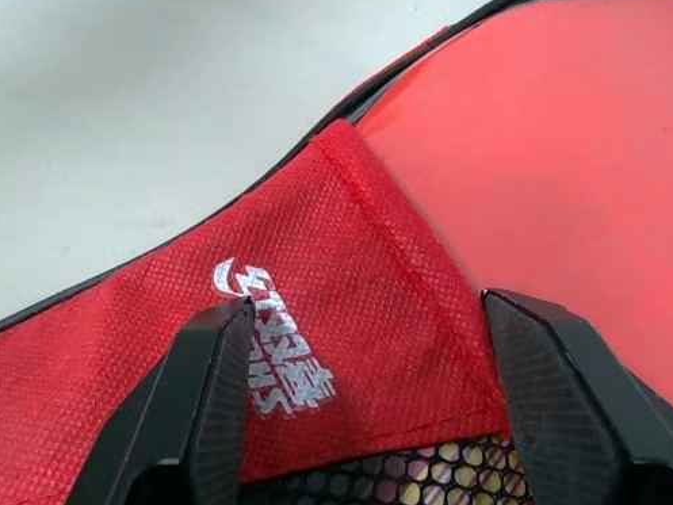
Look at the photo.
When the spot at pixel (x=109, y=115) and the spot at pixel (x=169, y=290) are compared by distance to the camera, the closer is the spot at pixel (x=169, y=290).
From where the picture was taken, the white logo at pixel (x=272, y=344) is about 0.102 metres away.
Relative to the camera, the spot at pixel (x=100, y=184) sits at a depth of 0.154 metres.
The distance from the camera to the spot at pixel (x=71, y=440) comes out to 0.091 metres.
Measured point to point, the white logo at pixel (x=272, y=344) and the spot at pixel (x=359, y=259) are 0.024 metres apart.
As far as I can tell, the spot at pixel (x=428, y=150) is 0.124 metres from the camera.
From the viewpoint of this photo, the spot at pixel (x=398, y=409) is 0.097 metres away.
